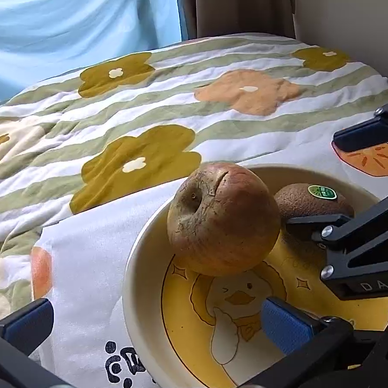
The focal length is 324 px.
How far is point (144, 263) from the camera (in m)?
0.206
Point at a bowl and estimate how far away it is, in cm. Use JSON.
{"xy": [138, 268], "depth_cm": 20.0}
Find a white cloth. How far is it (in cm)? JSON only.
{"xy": [84, 273], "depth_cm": 24.5}
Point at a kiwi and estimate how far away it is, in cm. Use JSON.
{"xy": [313, 202], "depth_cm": 19.5}
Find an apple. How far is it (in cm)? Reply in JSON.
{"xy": [222, 219], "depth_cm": 16.7}
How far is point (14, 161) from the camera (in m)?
0.749
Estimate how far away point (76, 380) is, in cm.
18.3
